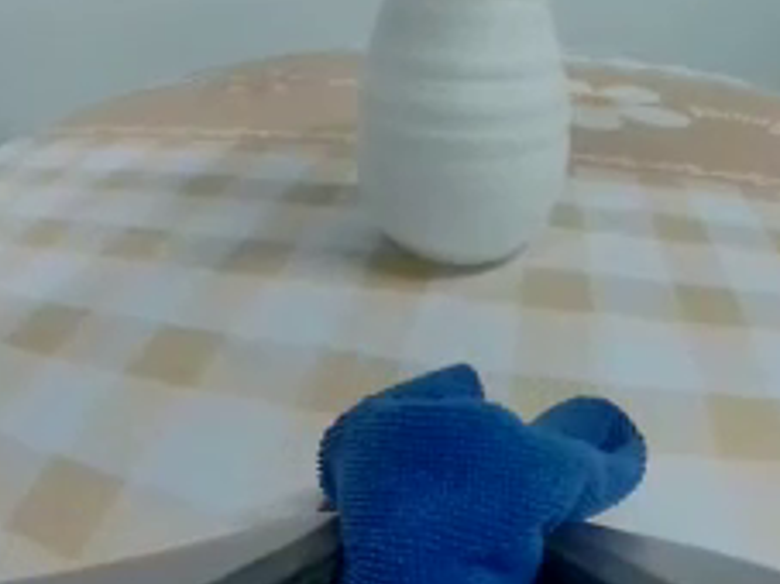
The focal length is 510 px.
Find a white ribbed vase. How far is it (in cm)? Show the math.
Location: (462, 77)
Edges: (379, 17), (548, 17)
Span in pixels = 548 − 379 = 169 px
Actual span ≈ 6.7 cm
Depth = focal length × actual span ÷ span in pixels = 510 × 6.7 ÷ 169 = 20.2 cm
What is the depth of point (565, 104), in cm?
21.5
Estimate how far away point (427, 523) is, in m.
0.08
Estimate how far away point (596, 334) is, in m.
0.20
